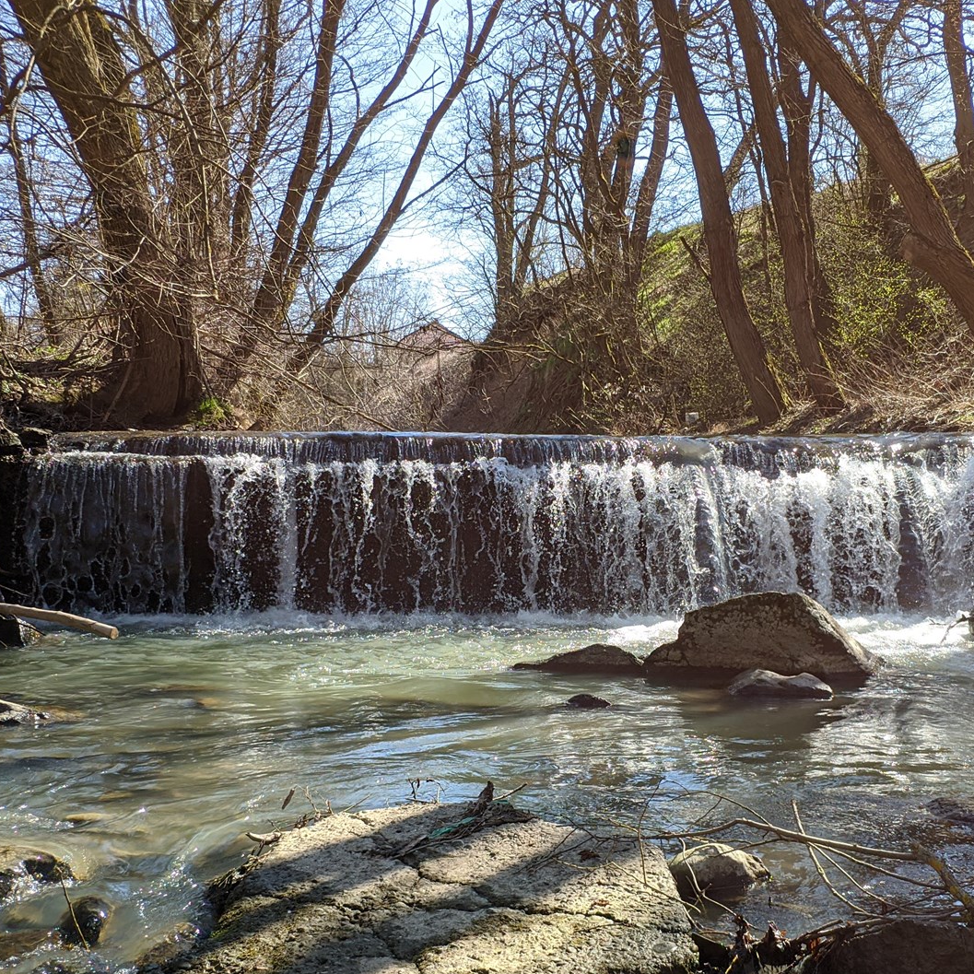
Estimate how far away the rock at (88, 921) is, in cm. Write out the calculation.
Edges: (93, 896), (73, 943)
Actual span ~ 15.1 cm
Apparent span = sqrt((93 - 73)**2 + (943 - 896)**2) = 51 px
Focal length ~ 1100 px
Distance from the camera = focal length * actual span / apparent span = 1100 * 15.1 / 51 = 325.7 cm
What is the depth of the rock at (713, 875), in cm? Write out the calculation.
Edges: (679, 891), (763, 864)
Actual span ~ 26.6 cm
Apparent span = sqrt((763 - 679)**2 + (891 - 864)**2) = 88 px
Distance from the camera = focal length * actual span / apparent span = 1100 * 26.6 / 88 = 332.5 cm
